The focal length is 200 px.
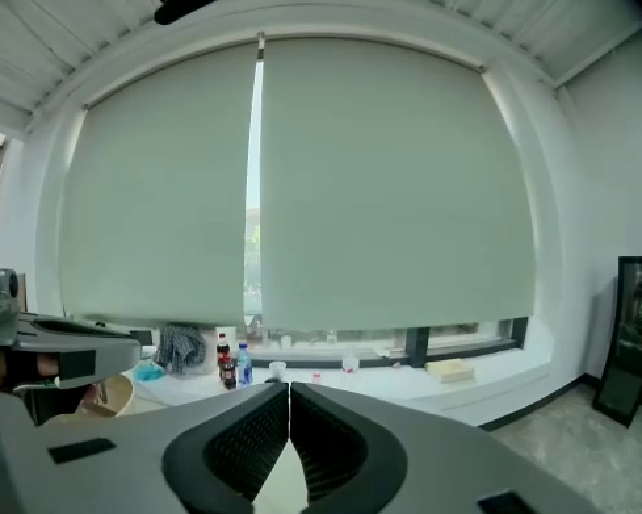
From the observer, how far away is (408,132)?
3.092 feet

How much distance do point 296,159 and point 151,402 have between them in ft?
4.57

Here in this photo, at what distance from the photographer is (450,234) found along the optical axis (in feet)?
3.02

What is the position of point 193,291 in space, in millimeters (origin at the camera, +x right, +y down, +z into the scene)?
(-587, 149, 785)

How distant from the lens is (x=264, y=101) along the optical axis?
0.91m

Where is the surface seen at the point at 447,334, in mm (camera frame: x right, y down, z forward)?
(878, 498, 1205)

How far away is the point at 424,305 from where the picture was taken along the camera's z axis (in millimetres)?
891

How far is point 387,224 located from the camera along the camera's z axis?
2.949 ft

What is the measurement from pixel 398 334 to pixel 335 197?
943mm

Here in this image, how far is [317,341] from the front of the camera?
1256 millimetres

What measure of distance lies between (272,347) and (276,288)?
59.1 cm

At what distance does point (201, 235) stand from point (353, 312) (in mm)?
789

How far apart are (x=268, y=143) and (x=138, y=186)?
2.577 ft

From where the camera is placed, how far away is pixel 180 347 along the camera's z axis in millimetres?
732

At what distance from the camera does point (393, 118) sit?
943mm

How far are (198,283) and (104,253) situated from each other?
773 millimetres

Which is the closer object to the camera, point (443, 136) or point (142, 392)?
point (142, 392)

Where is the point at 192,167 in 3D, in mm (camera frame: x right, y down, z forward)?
(-633, -479, 845)

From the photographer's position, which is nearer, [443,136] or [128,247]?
[128,247]

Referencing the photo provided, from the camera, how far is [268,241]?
86.0cm
